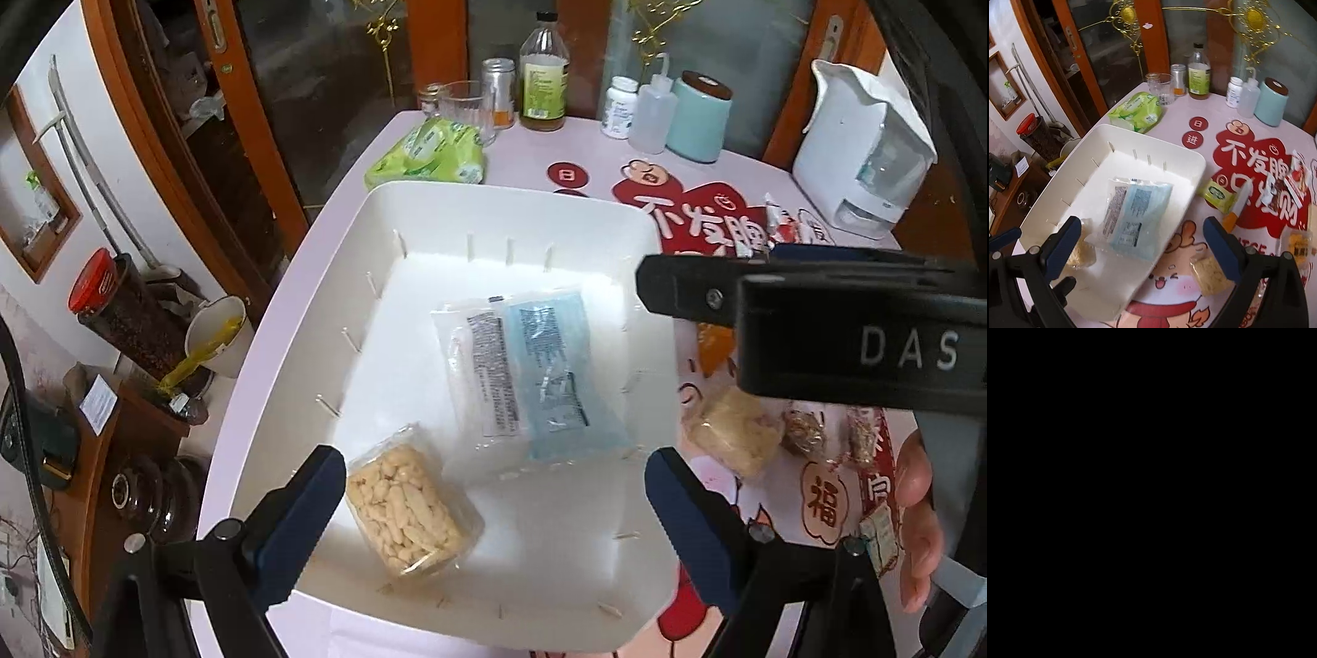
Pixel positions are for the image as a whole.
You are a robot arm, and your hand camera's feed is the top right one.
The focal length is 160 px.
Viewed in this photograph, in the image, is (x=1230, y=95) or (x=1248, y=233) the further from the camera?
(x=1230, y=95)

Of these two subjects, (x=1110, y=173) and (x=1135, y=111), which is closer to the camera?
(x=1110, y=173)

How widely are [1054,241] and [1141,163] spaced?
293 mm

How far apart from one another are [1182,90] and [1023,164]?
130.0 cm

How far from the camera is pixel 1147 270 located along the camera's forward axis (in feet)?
0.734

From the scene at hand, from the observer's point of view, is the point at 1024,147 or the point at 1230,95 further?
the point at 1024,147

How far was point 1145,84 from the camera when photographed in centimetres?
59.0

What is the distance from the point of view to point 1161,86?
1.443 ft

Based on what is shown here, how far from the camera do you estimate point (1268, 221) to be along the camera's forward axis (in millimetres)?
242

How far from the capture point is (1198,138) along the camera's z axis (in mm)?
384

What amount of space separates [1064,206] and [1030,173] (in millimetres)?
1036

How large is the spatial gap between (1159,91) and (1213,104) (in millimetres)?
185

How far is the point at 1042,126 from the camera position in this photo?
97.7cm

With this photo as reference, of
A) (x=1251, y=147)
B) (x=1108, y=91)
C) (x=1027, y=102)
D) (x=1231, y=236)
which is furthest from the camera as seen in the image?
(x=1027, y=102)

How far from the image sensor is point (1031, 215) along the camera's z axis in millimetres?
222

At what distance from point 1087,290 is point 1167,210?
22.4 cm

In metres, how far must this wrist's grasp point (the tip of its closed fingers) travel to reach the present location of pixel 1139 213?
0.141

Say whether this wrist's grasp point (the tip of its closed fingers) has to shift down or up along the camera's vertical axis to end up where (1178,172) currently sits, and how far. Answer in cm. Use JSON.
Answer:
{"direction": "up", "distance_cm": 2.8}

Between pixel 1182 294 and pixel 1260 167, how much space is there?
1.074ft

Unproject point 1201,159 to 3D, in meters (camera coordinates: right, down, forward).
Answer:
(0.079, -0.008, 0.246)

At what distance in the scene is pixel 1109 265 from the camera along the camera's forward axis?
0.235 m

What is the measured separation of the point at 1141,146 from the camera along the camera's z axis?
1.037ft

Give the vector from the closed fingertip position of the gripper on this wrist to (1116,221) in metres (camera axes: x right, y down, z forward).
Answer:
(-0.054, 0.055, 0.123)

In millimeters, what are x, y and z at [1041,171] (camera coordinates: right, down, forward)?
(-951, 52, 1066)

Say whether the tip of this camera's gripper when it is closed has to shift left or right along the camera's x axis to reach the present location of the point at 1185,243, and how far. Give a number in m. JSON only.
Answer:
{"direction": "right", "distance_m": 0.068}

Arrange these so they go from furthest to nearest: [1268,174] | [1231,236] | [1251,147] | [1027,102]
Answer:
[1027,102]
[1251,147]
[1268,174]
[1231,236]

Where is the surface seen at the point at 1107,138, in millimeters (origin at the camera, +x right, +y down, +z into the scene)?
(-107, -61, 353)
